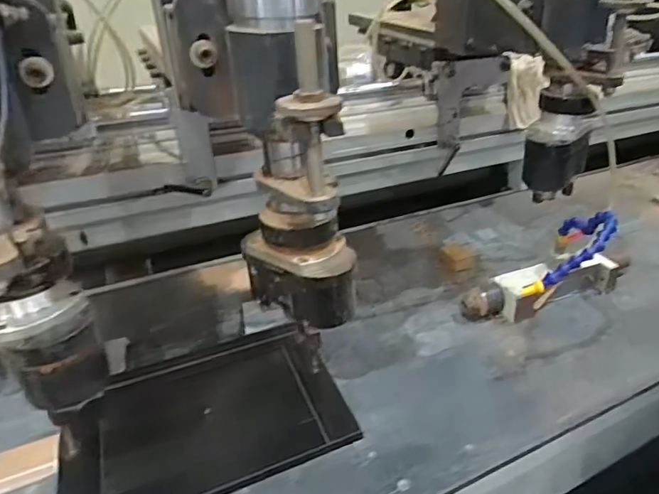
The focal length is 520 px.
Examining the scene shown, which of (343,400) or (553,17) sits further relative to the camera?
(553,17)

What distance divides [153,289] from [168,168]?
197 millimetres

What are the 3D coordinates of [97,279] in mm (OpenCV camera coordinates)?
(-414, 56, 1005)

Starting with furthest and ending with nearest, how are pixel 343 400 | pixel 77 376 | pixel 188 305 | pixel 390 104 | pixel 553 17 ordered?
pixel 390 104
pixel 188 305
pixel 553 17
pixel 343 400
pixel 77 376

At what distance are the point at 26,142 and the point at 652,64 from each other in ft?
4.707

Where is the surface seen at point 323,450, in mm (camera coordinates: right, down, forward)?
(-3, 209, 548)

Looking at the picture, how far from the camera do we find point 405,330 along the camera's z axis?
71.4 cm

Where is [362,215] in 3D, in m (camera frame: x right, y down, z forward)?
(0.069, -0.066, 1.028)

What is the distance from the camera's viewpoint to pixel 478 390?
2.030 feet

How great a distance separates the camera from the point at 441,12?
0.829m

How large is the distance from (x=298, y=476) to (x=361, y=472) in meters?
0.063

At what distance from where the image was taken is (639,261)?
0.813 m

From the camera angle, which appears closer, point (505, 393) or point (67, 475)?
point (67, 475)

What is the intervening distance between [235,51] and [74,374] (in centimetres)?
32.8

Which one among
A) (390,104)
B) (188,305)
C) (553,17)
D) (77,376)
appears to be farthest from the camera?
(390,104)

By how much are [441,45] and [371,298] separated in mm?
448

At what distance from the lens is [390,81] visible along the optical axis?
92.3cm

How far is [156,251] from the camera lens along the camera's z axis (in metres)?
1.089

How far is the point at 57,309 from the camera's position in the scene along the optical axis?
0.509 meters

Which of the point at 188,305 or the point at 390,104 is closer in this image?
the point at 188,305

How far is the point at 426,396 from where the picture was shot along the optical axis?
607 mm

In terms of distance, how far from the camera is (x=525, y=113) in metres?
0.942

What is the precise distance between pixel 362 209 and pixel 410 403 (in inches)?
19.46
